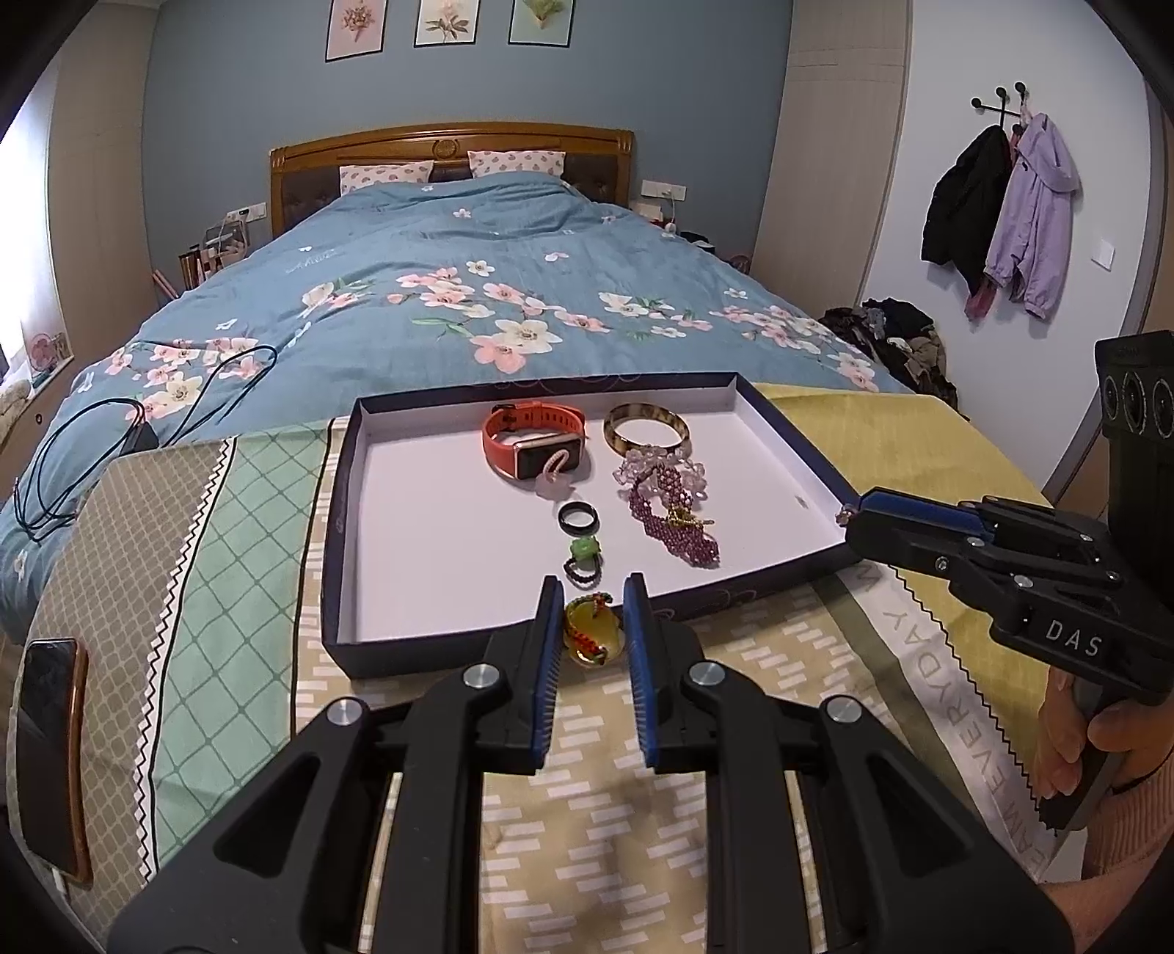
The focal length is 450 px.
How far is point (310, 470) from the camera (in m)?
0.258
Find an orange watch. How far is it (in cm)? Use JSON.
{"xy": [523, 459], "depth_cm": 26.0}
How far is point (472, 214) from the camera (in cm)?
141.5
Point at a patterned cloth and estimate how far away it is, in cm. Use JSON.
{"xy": [242, 647], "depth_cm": 15.7}
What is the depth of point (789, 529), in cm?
26.3
